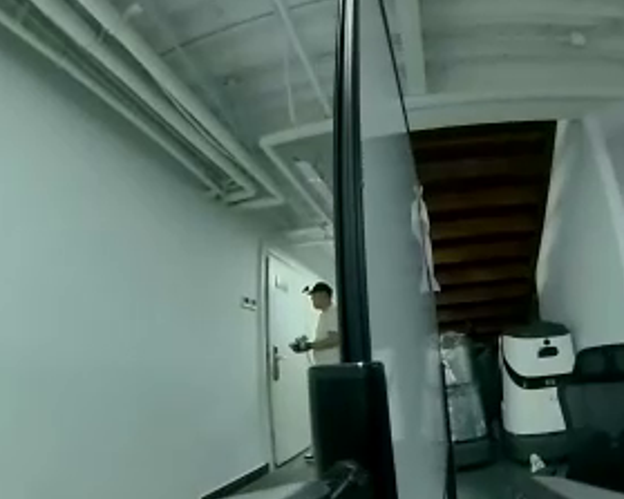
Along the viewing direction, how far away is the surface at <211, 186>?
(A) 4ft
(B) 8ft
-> B
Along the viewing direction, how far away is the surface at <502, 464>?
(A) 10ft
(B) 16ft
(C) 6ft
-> C
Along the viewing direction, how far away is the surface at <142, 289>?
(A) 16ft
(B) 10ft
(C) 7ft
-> C
